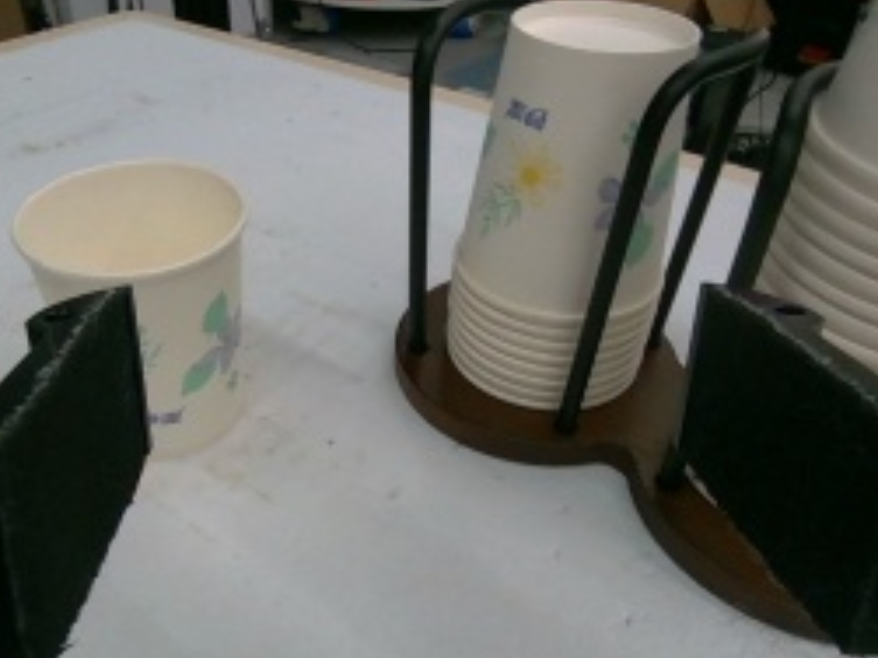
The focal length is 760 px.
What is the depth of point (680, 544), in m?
0.22
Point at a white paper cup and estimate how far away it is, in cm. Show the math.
Pixel: (134, 225)
Opposite edges: (88, 172), (244, 388)
Size in pixels = √((244 − 88)² + (388 − 172)²) = 266 px
True size ≈ 8.8 cm
Depth = focal length × true size / size in pixels = 760 × 8.8 / 266 = 25.1 cm
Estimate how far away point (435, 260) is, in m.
0.36
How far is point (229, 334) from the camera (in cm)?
24.3
